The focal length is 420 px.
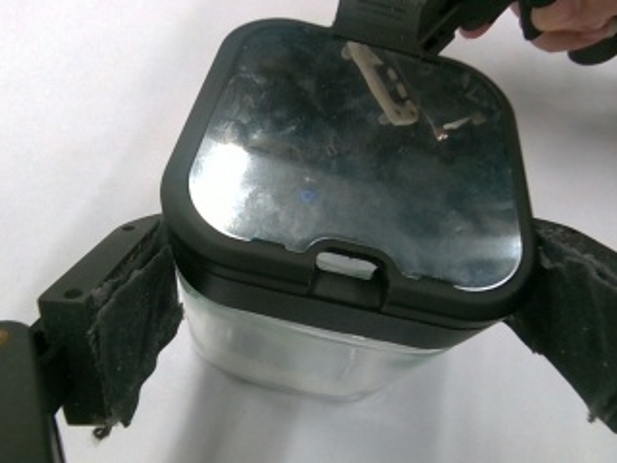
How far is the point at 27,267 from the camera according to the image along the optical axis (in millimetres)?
149

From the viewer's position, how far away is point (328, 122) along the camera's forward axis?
0.09m

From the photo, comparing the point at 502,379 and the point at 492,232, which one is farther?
the point at 502,379

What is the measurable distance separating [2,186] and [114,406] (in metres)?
0.14

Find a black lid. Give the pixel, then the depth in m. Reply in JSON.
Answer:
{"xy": [349, 153], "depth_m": 0.090}

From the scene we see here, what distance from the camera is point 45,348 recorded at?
6.4 cm

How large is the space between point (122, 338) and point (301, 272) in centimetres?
3.3

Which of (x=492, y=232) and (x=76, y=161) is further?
(x=76, y=161)

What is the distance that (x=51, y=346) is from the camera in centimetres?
6.3

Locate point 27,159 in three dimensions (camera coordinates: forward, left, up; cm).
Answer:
(17.3, 11.9, 3.1)

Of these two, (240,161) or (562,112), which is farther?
(562,112)

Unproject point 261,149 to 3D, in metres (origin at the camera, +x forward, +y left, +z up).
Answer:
(0.087, 0.010, 0.017)

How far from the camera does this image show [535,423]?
151mm

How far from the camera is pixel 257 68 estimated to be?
0.323 feet

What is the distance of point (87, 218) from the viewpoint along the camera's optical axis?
16.3 cm

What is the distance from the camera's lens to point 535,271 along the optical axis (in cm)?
7.4

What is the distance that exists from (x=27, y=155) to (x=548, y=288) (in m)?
0.20

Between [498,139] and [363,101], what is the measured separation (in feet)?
0.10
